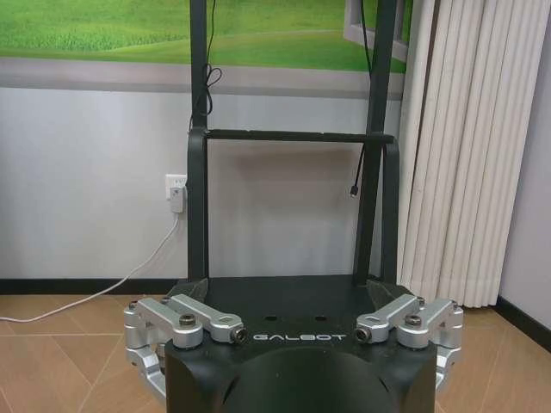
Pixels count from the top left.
From where this photo was taken, how far away is point (161, 241)? Roughly 115.0 cm
From where this photo was taken, how far away is point (503, 228)? Roughly 107.0 cm
From where this photo was taken, how far away is point (449, 195)? Roughly 103.4 cm
From where this photo was taken, how far away is point (439, 237)? Roughly 105.9 cm
From where this photo was taken, how far away is point (422, 87)? Roughly 95.7 cm
From where this photo was taken, how far away is point (471, 153)? Roughly 100.1 cm
In this picture, how far from the camera is point (293, 143)? Roughly 109.5 cm
I want to know how far point (449, 195) is from point (161, 241). Roughly 94.6 cm
